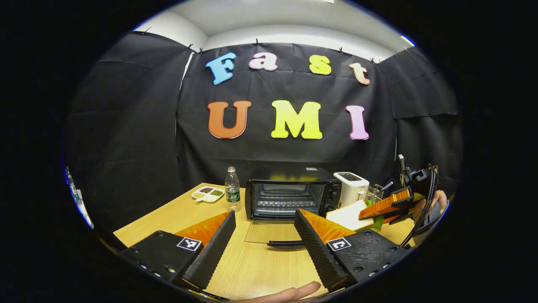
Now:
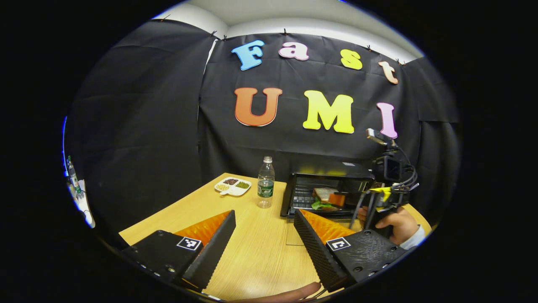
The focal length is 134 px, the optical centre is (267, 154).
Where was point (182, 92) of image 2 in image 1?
[160, 108]
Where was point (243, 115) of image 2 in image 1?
[216, 128]
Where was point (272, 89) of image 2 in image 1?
[242, 102]
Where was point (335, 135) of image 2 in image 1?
[303, 142]
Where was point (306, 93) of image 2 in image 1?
[273, 104]
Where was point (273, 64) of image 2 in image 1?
[243, 76]
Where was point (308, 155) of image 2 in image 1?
[278, 163]
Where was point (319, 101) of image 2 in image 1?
[286, 110]
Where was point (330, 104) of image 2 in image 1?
[297, 112]
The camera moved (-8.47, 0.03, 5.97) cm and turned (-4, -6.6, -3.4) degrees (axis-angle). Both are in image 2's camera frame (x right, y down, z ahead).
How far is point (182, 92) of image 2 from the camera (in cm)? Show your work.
Same point in image 1: (160, 108)
Lens distortion: too large to triangulate
Estimated depth ≈ 61.2 cm
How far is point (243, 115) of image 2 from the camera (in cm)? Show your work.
Same point in image 1: (216, 128)
Lens distortion: too large to triangulate
Estimated depth ≈ 82.0 cm
